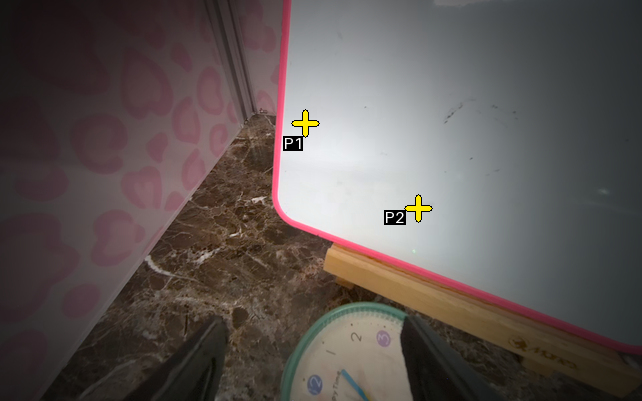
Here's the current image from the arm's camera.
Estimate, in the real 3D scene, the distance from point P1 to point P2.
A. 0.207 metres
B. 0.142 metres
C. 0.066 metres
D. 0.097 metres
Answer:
D.
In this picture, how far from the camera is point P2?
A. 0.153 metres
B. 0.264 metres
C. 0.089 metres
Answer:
A.
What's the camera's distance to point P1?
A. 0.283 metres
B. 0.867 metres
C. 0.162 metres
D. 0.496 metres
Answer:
C.
